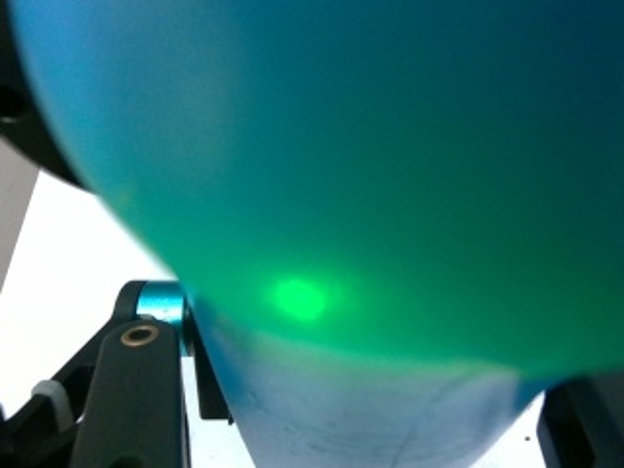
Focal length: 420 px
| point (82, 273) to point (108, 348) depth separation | 159 mm |
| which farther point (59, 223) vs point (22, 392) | point (59, 223) |
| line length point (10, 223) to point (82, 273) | 1017 mm |
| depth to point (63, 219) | 244 mm |
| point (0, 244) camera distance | 987 mm |
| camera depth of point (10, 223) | 1021 mm |
